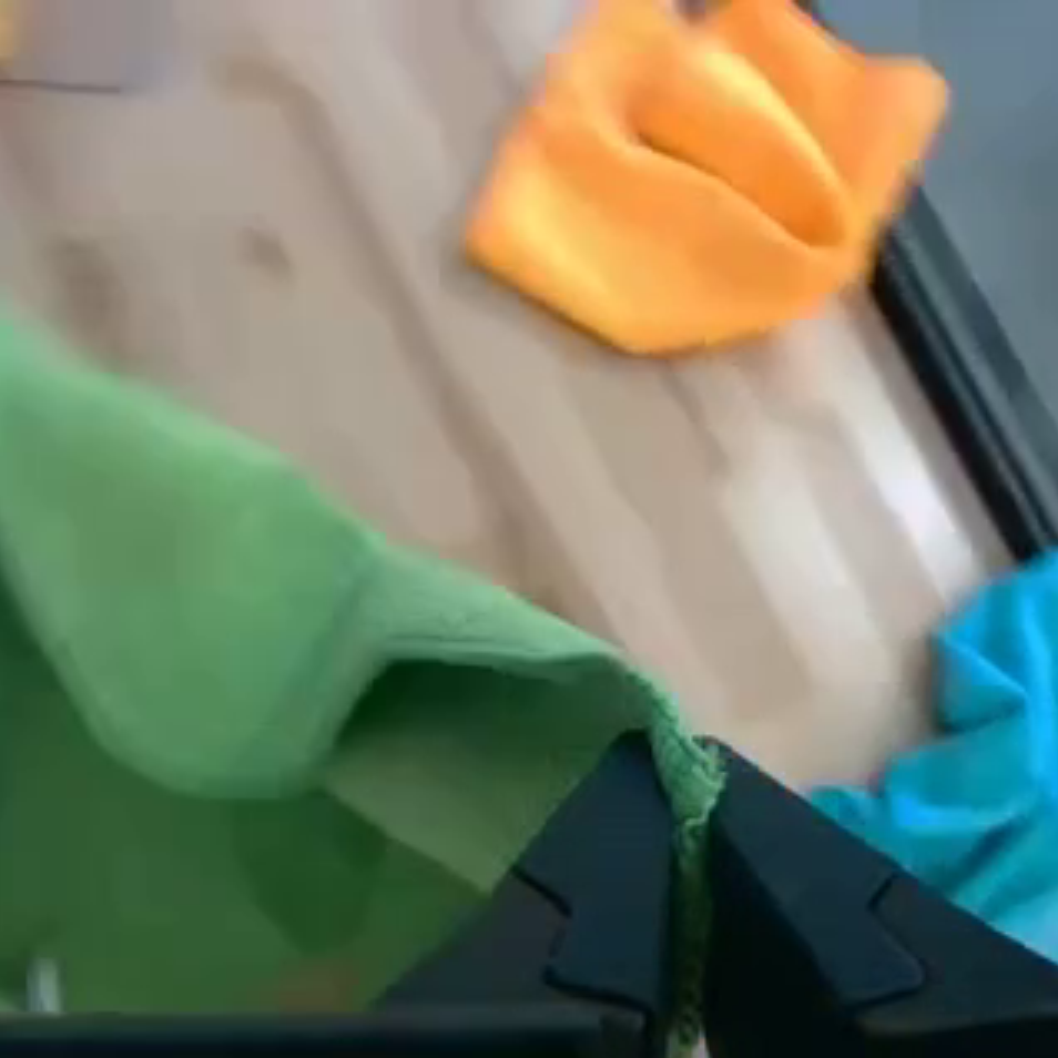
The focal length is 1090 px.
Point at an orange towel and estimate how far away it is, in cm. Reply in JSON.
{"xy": [713, 148], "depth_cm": 48.6}
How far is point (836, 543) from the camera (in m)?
0.486
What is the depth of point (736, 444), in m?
0.480
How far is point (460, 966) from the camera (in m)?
0.061
